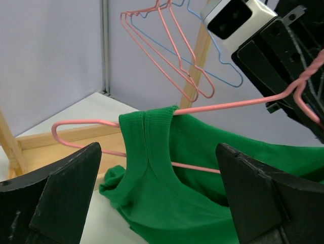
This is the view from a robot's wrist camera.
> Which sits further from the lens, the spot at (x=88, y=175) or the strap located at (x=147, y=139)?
strap located at (x=147, y=139)
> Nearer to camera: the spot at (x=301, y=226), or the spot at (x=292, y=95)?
spot at (x=301, y=226)
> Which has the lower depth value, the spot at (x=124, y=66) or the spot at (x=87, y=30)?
spot at (x=87, y=30)
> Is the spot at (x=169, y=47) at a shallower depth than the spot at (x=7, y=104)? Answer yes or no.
No.
